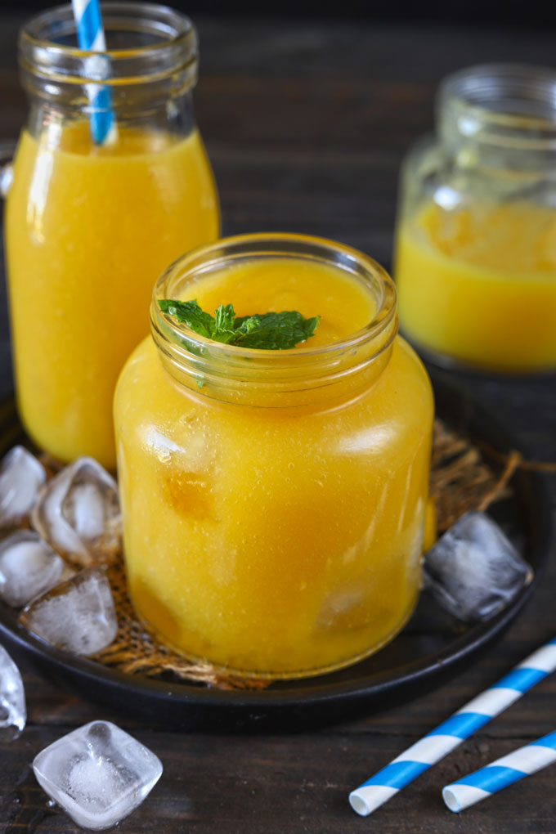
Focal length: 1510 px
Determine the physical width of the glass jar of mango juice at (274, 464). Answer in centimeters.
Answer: Close to 7.0 centimeters.
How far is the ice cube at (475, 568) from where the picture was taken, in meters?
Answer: Close to 0.371 meters.
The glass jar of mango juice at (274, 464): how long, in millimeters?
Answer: It's 99 millimeters long.
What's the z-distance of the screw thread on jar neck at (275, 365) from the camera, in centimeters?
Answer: It's roughly 32.0 centimeters from the lens.
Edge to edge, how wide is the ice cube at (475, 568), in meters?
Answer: Somewhere near 0.026 meters.
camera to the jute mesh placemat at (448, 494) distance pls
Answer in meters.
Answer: About 0.414 meters.
